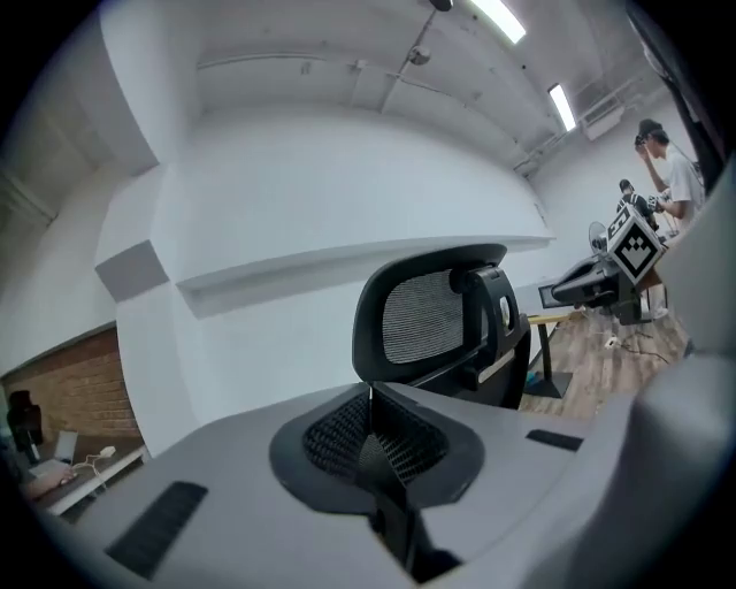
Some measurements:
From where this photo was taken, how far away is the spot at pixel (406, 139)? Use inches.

Maybe 52.6 in.

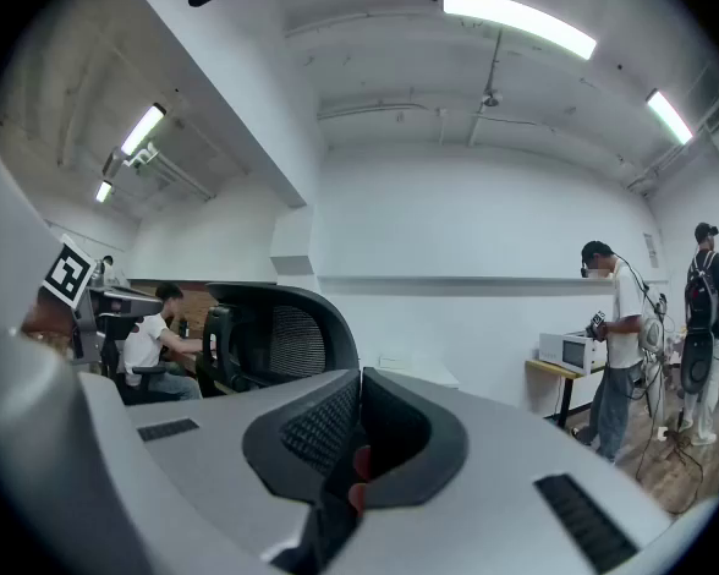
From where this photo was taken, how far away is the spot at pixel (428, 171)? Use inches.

Maybe 66.1 in.

